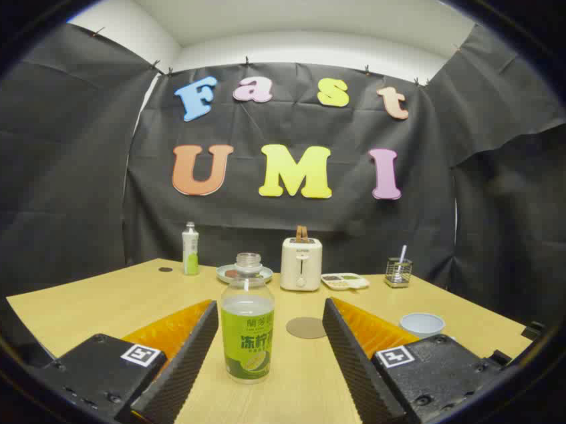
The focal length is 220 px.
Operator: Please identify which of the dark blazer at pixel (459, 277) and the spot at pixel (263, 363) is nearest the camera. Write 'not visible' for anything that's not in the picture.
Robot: not visible
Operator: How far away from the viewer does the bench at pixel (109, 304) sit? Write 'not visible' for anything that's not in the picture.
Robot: 316 millimetres
